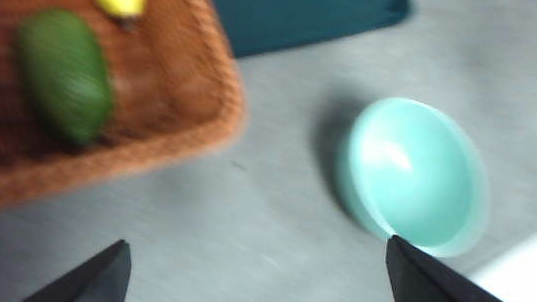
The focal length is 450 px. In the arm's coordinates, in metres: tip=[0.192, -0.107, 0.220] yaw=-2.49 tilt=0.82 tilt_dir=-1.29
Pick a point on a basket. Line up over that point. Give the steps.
Basket: pixel (162, 136)
Going straight down, the gripper lands at: (151, 299)
Offset right in the image: about -0.010 m (measured in the arm's xy plane; from this camera angle, the point appears right of the landing spot)
Offset up in the image: about 0.094 m
Image right, in the arm's axes = (cos(yaw), sin(yaw)) = (cos(-2.49), sin(-2.49)) = (-0.795, -0.606)
Image up, in the arm's axes = (-sin(yaw), cos(yaw)) = (0.606, -0.795)
Move = offset right * image right + offset up * image up = -0.010 * (-0.795, -0.606) + 0.094 * (0.606, -0.795) = (0.065, -0.069) m
New position = tip + move = (0.192, -0.107) + (0.065, -0.069) = (0.257, -0.176) m
Distance to move = sqrt(0.065^2 + (-0.069)^2) = 0.095 m
Lined up already (within 0.02 m)? 0.095 >= 0.02, so no
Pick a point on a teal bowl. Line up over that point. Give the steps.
Teal bowl: pixel (413, 177)
Going straight down, the gripper lands at: (151, 299)
Offset right in the image: about 0.222 m
Offset up in the image: about 0.108 m
Image right, in the arm's axes = (cos(yaw), sin(yaw)) = (cos(-2.49), sin(-2.49)) = (-0.795, -0.606)
Image up, in the arm's axes = (-sin(yaw), cos(yaw)) = (0.606, -0.795)
Move = offset right * image right + offset up * image up = 0.222 * (-0.795, -0.606) + 0.108 * (0.606, -0.795) = (-0.111, -0.220) m
New position = tip + move = (0.192, -0.107) + (-0.111, -0.220) = (0.081, -0.327) m
Distance to move = sqrt((-0.111)^2 + (-0.220)^2) = 0.246 m
Lined up already (within 0.02 m)? 0.246 >= 0.02, so no
